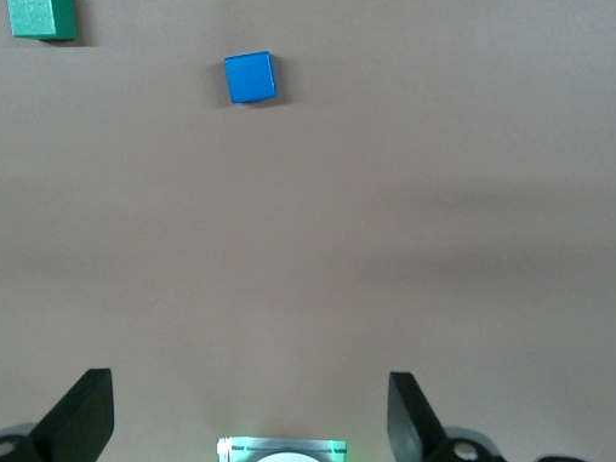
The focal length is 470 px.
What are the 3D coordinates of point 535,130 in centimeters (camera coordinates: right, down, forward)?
(27.7, -12.3, 57.9)

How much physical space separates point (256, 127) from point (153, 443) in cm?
50.5

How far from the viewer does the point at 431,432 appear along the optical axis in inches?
4.66

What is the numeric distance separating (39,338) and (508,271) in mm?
657

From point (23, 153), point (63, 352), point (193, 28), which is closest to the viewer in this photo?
point (193, 28)

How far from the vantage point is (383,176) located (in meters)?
0.592

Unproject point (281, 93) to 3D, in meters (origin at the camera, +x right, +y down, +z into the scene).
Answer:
(-0.032, -0.164, 0.555)

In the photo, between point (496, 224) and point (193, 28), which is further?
point (496, 224)

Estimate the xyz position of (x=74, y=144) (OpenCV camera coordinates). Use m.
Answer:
(-0.291, -0.107, 0.566)

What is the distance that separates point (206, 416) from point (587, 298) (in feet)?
1.852

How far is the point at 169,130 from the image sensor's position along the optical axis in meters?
0.564

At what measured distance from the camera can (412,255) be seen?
62.7 cm

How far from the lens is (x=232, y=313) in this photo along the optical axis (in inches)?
25.50

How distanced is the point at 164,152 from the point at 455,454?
0.532 metres

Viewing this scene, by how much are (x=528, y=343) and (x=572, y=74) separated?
36.3 centimetres

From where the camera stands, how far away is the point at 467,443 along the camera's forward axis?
110 millimetres

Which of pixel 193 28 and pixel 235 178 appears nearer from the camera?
pixel 193 28

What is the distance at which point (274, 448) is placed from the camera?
73.2cm

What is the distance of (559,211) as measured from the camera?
2.014 feet

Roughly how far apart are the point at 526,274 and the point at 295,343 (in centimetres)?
32.7

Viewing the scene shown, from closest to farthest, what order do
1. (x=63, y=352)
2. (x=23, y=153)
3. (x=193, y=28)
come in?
(x=193, y=28), (x=23, y=153), (x=63, y=352)

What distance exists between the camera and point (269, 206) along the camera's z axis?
1.968 feet
